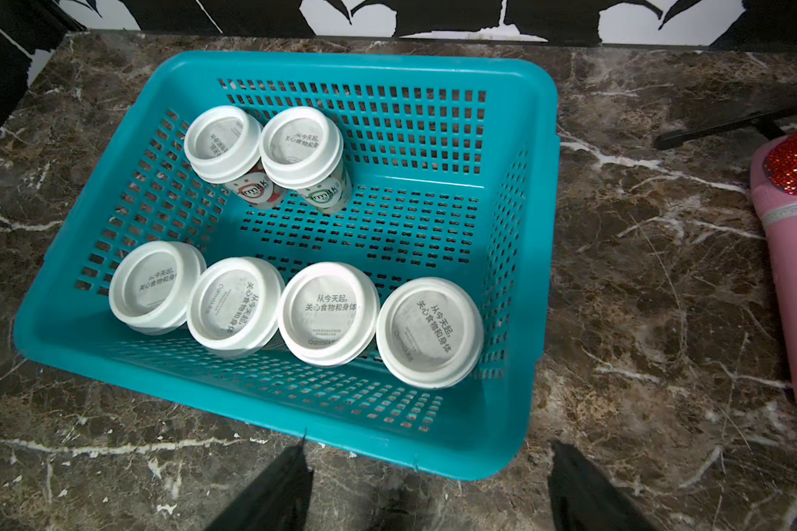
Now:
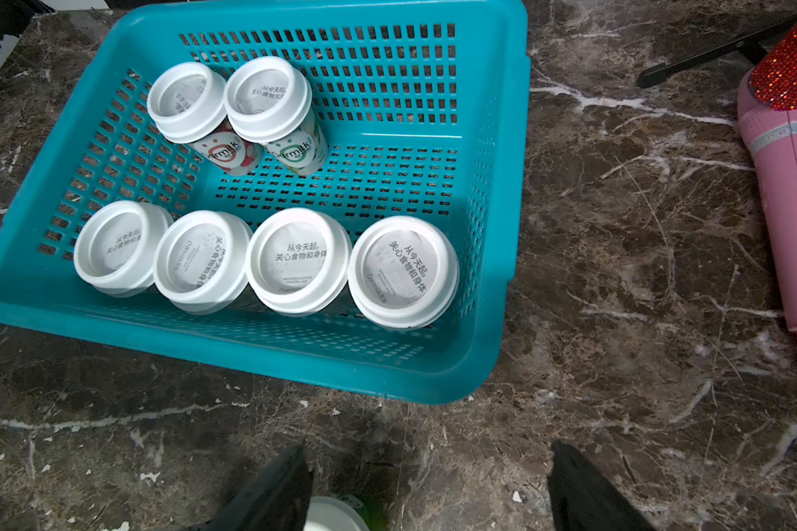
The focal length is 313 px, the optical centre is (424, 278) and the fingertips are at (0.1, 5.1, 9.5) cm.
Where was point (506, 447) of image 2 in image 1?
[519, 501]
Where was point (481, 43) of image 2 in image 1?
[510, 111]
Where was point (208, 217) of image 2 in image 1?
[241, 264]
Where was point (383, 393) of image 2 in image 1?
[415, 465]
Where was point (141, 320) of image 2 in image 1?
[170, 367]
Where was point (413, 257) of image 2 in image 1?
[439, 317]
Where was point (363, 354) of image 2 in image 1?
[390, 414]
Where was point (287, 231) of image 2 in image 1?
[318, 282]
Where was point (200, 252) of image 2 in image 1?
[231, 296]
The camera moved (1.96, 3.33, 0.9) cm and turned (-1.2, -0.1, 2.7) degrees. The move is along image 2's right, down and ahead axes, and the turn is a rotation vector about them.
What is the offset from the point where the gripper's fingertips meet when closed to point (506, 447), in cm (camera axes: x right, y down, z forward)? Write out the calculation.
Match in image 1: (519, 501)
Lens distortion: small, but non-square pixels can throw off triangulation
Depth ≈ 23.2 cm
Right of the camera ≈ 6.1 cm
Down from the camera ≈ 11.7 cm
Offset = (right, down, depth) − fingertips = (6.1, 11.7, 23.2) − (0.1, 5.1, 9.5) = (6.0, 6.6, 13.7) cm
Between the fingers? no
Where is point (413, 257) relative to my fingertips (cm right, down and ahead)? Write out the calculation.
Match in image 1: (439, 317)
Lens distortion: small, but non-square pixels can throw off triangulation
Depth ≈ 21.1 cm
Right of the camera = (x − centre x) × depth ÷ focal length = (413 − 424) × 21.1 ÷ 313 = -0.7 cm
Down from the camera = (y − centre y) × depth ÷ focal length = (257 − 278) × 21.1 ÷ 313 = -1.4 cm
Offset = (right, down, depth) − fingertips = (-0.7, -1.4, 21.1) − (0.1, 5.1, 9.5) = (-0.8, -6.5, 11.6) cm
Between the fingers? no
